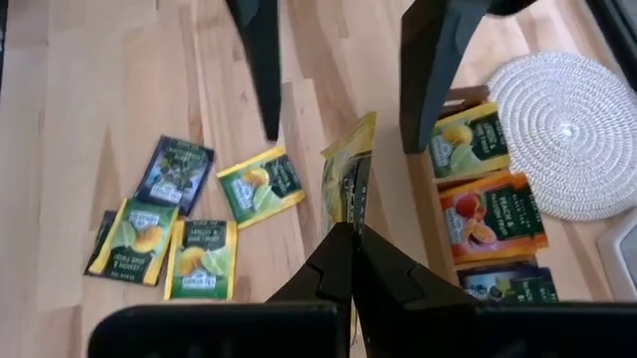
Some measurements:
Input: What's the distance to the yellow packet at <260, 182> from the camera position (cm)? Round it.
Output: The depth is 34 cm.
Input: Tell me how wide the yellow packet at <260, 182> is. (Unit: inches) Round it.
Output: Somewhere near 3 in.
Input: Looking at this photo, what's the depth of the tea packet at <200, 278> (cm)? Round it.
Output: 31 cm.
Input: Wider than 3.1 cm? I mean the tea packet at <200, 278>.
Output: yes
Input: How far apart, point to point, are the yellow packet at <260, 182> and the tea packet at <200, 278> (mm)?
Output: roughly 110 mm
